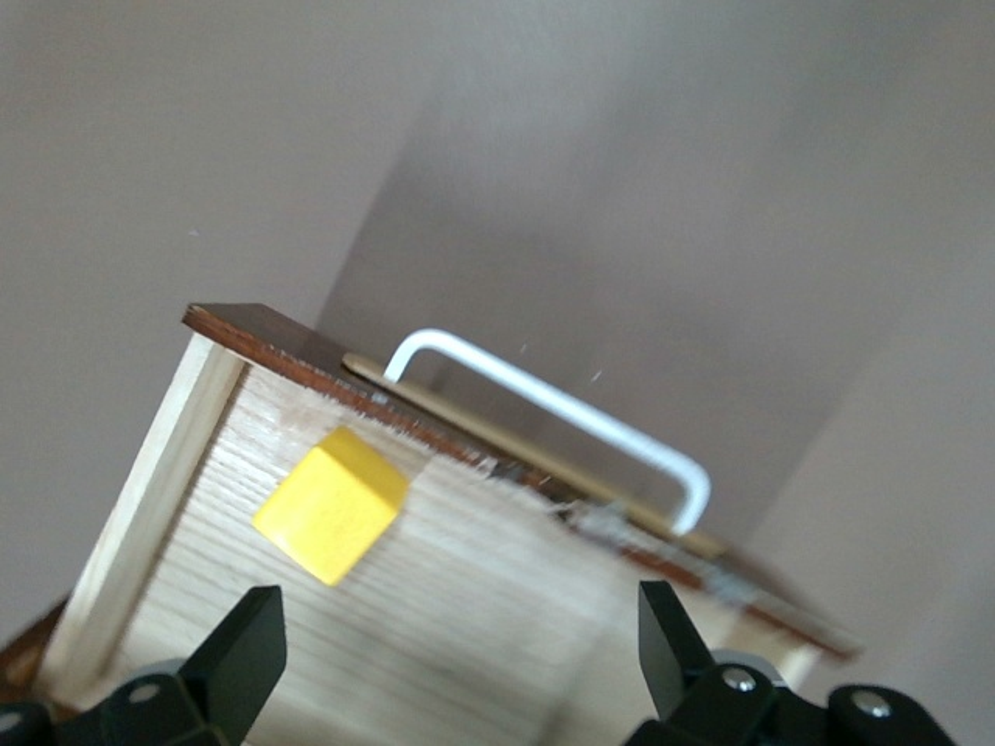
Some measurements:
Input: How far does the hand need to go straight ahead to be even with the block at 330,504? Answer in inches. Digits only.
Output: 4.4
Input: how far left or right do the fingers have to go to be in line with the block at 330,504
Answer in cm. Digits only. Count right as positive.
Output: -6.6
